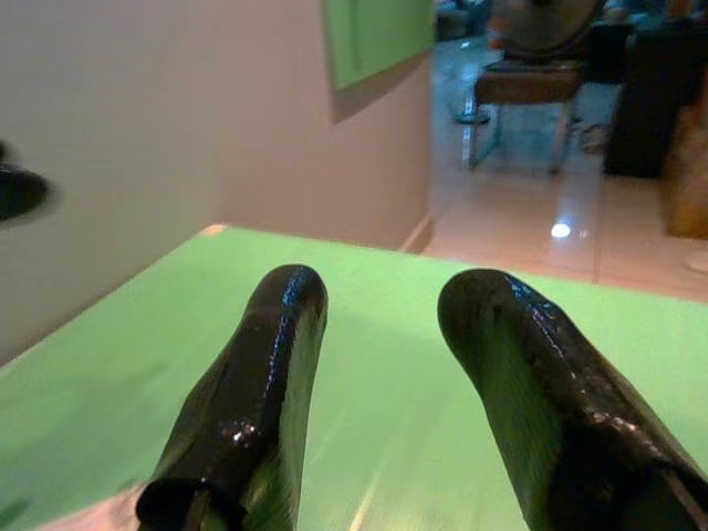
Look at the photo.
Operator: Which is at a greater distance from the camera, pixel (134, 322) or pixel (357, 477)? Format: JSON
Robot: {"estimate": "pixel (134, 322)"}
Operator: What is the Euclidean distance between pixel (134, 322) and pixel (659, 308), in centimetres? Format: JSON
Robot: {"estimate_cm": 47.6}
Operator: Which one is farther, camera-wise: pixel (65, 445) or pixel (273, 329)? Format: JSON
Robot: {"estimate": "pixel (65, 445)"}
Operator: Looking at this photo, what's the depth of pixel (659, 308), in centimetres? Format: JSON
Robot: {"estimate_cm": 38.0}
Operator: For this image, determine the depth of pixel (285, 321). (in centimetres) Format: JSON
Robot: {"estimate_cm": 7.4}
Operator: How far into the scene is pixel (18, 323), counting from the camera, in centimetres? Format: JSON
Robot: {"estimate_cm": 41.3}
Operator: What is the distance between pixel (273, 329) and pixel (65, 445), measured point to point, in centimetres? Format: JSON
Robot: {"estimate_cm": 33.2}
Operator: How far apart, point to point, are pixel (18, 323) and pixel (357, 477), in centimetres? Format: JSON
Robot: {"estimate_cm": 34.9}
